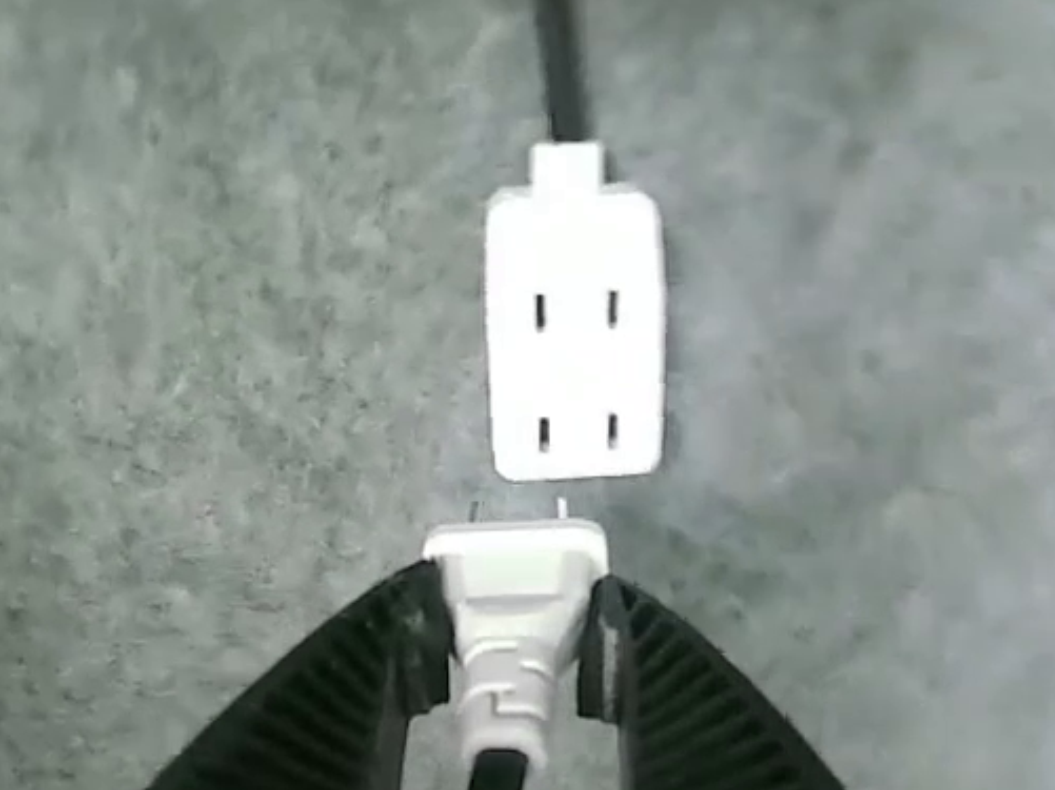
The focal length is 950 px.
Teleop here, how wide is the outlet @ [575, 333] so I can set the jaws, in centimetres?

The outlet @ [575, 333] measures 2.8 centimeters across.

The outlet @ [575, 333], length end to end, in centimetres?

Based on the photo, the length of the outlet @ [575, 333] is estimated at 5.3 centimeters.

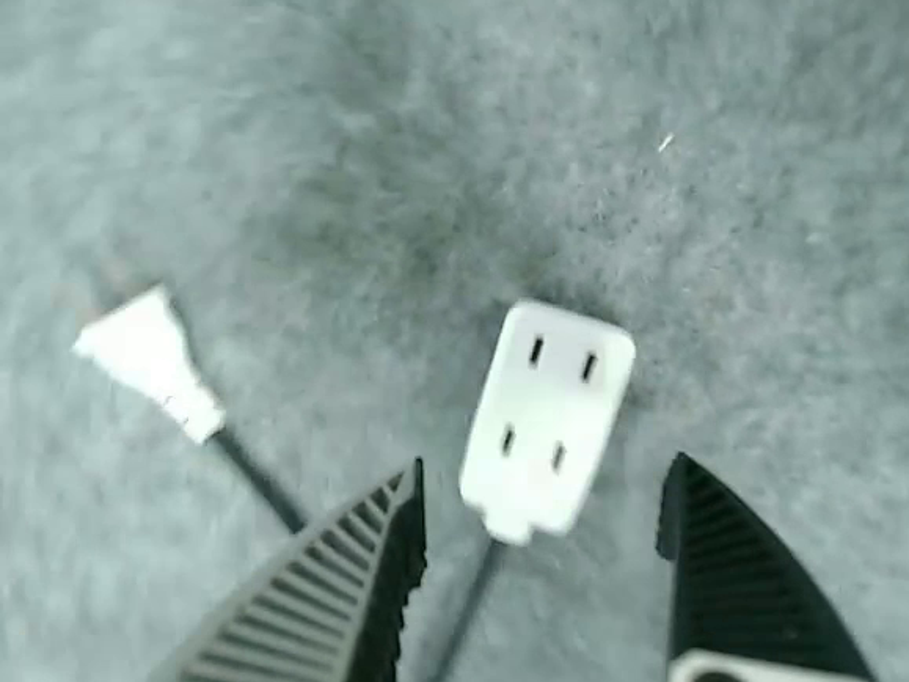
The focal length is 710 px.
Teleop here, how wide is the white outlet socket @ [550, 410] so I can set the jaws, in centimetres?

The white outlet socket @ [550, 410] measures 3.0 centimeters across.

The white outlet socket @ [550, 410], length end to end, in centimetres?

Based on the photo, the length of the white outlet socket @ [550, 410] is estimated at 5.8 centimeters.

